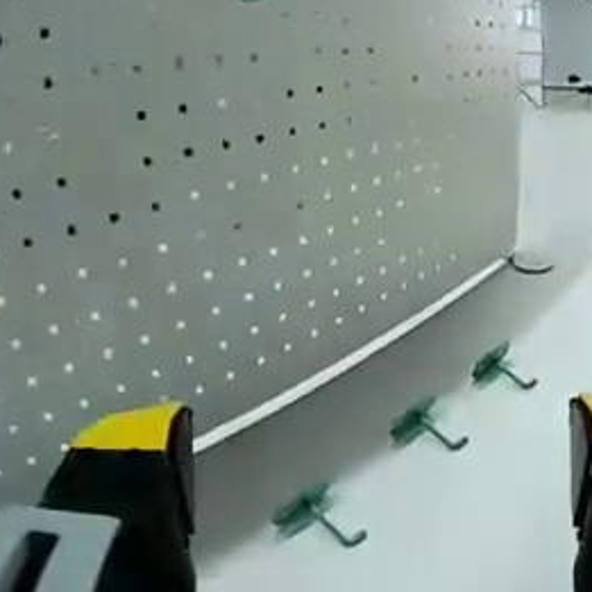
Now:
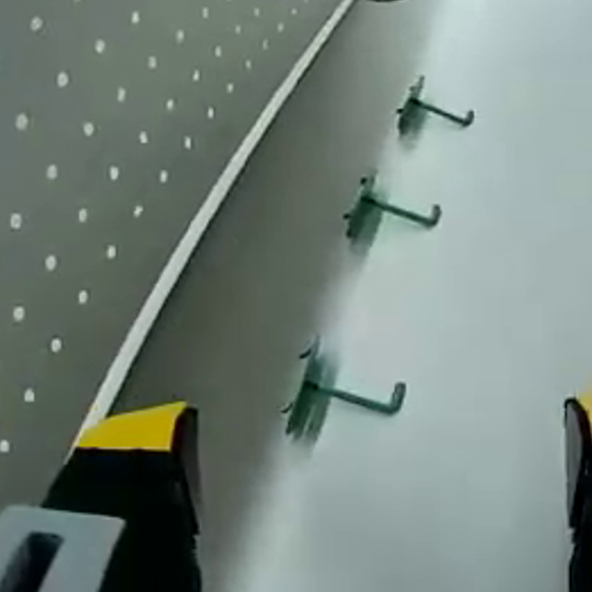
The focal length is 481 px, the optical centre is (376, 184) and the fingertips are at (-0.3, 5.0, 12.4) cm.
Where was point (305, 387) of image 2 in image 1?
[303, 504]
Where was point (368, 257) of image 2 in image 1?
[399, 453]
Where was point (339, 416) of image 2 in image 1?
[314, 532]
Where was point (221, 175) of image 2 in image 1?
[326, 368]
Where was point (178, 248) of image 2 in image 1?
[274, 399]
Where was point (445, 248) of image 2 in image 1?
[459, 469]
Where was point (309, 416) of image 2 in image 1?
[296, 523]
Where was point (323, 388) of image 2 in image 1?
[315, 512]
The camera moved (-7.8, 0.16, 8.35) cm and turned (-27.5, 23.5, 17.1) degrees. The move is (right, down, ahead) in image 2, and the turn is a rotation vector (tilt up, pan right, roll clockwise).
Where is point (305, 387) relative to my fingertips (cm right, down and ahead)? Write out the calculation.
Match in image 1: (303, 504)
Lens distortion: too large to triangulate
Depth ≈ 18.4 cm
Right of the camera ≈ -2.9 cm
Down from the camera ≈ 8.4 cm
From the fingertips = (right, down, depth) - fingertips = (-2.9, 8.4, 18.4) - (-0.3, 5.0, 12.4) = (-2.6, 3.4, 6.0) cm
Between the fingers? no
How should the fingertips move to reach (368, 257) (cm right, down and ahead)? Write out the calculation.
Match in image 1: (399, 453)
Lens distortion: too large to triangulate
Depth ≈ 24.1 cm
Right of the camera = (x - centre x) * depth / focal length = (368 - 376) * 24.1 / 481 = -0.4 cm
Down from the camera = (y - centre y) * depth / focal length = (257 - 184) * 24.1 / 481 = 3.7 cm
From the fingertips = (right, down, depth) - fingertips = (-0.4, 3.7, 24.1) - (-0.3, 5.0, 12.4) = (-0.1, -1.3, 11.7) cm
Between the fingers? no
